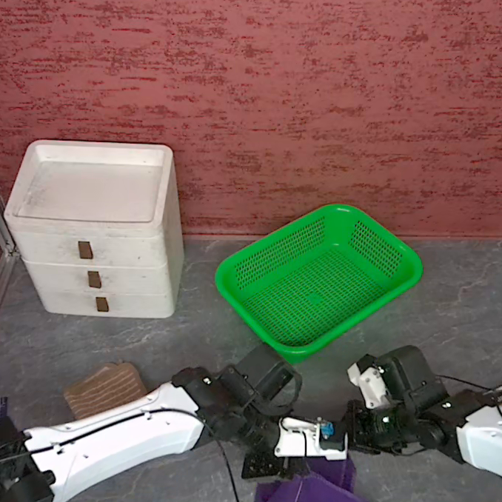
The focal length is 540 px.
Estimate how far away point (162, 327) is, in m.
1.081
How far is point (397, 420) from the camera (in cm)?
73.5
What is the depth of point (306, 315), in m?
1.095
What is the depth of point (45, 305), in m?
1.087
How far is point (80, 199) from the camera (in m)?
0.963
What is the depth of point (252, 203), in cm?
119.3
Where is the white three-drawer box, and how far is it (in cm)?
(98, 227), 90.3 cm
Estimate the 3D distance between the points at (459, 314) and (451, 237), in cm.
24.1
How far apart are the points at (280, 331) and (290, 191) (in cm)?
31.4
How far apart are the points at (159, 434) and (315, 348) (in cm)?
45.8
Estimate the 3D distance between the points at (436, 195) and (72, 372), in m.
0.848
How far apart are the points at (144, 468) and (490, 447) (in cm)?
54.8
